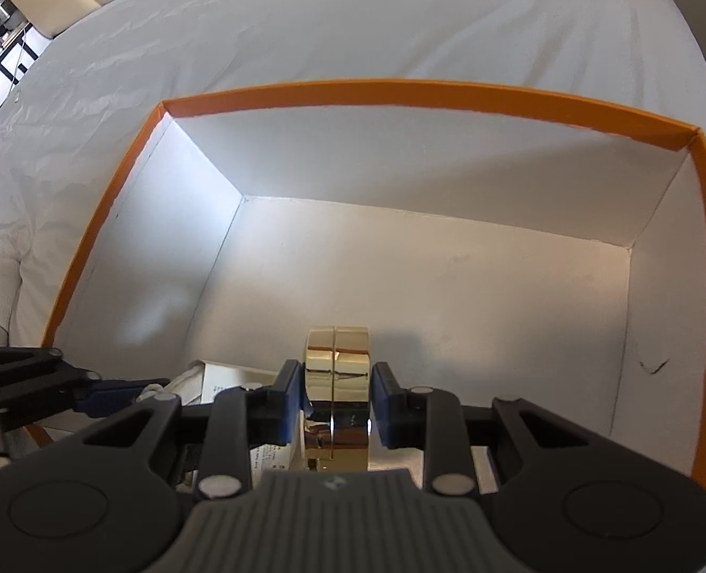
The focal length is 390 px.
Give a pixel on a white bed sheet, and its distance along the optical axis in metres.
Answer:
(397,14), 0.340 metres

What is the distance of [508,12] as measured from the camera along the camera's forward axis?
302 millimetres

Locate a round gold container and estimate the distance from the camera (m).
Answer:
(337,359), 0.129 m

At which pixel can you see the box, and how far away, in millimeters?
[429, 96], 153 millimeters

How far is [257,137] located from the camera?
21.7cm

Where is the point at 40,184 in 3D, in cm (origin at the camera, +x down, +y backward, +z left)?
(-15.5, -46.3, 47.7)

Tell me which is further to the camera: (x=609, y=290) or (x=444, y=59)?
(x=444, y=59)

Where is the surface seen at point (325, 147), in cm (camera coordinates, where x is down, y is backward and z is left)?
(-7.6, -21.2, 1.5)

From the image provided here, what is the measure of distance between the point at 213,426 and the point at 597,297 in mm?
210

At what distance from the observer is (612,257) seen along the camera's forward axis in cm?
20.3

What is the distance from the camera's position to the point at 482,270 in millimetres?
227

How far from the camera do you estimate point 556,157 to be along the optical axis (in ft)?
0.522

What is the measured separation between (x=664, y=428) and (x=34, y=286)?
0.566 m

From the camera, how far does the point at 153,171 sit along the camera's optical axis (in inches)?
8.39

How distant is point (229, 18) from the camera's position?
444mm

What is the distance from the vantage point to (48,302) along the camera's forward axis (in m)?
0.348

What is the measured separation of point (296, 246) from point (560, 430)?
0.720ft

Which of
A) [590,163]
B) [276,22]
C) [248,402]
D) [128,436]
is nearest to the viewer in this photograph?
[128,436]

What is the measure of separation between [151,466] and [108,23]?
3.468ft

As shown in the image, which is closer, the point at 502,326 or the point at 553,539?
the point at 553,539
